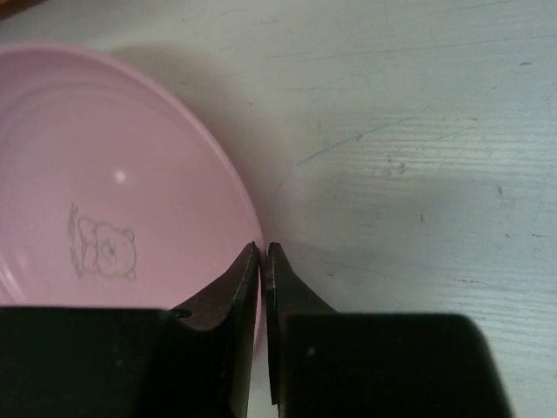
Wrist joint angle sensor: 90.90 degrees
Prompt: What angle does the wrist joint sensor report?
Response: The wrist joint sensor reports 90.90 degrees.

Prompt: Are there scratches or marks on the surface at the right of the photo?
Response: Yes, there are.

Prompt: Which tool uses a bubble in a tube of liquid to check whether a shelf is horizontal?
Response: A spirit level

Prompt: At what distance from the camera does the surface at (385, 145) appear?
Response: 14.5 cm.

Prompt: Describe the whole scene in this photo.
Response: A round pink dish with a faint bear drawing on it lies on a pale, scratched, wood-grained surface. The two black jaws of a gripper reach in from the bottom, with their tips at the edge of the dish. A bit of something brown shows in the top left corner.

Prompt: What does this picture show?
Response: It shows a black gripper at the rim of a pink dish on a pale, worn surface.

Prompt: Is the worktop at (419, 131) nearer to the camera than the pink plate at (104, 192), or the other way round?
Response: The worktop.

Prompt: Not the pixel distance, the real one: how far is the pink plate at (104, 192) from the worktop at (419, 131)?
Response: 16.4 cm.

